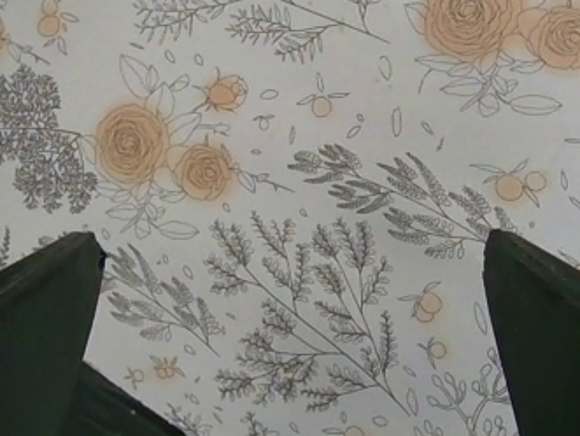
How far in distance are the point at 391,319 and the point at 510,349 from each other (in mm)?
174

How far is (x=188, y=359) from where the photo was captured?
33.5cm

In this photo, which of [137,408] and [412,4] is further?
[137,408]

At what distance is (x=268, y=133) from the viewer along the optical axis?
317 millimetres

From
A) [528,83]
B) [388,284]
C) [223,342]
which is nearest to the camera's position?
[528,83]

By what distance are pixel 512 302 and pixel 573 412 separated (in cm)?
3.1

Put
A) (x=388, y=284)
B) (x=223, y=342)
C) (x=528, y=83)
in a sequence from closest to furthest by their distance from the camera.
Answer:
1. (x=528, y=83)
2. (x=388, y=284)
3. (x=223, y=342)

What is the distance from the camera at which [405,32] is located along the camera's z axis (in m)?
0.297

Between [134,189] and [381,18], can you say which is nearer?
[381,18]

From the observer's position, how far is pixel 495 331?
5.66 inches

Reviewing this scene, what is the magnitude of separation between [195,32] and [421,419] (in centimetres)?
20.4

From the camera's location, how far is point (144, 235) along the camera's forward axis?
33.8 cm

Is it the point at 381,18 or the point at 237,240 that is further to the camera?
the point at 237,240

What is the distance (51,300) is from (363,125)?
0.206 metres

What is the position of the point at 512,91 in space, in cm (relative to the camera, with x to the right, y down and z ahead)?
(9.4, -5.3, 28.6)

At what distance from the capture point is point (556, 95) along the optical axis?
28.1 centimetres

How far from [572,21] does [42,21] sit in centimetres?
25.5

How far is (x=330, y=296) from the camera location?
314 mm

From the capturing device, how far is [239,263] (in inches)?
12.79

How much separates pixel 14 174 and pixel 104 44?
0.272 ft

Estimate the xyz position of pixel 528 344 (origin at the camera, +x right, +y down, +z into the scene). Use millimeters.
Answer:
(42, 22, 123)

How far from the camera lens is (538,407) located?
11.8cm

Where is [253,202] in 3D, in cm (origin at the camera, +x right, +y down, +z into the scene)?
(-1.7, -0.8, 32.1)
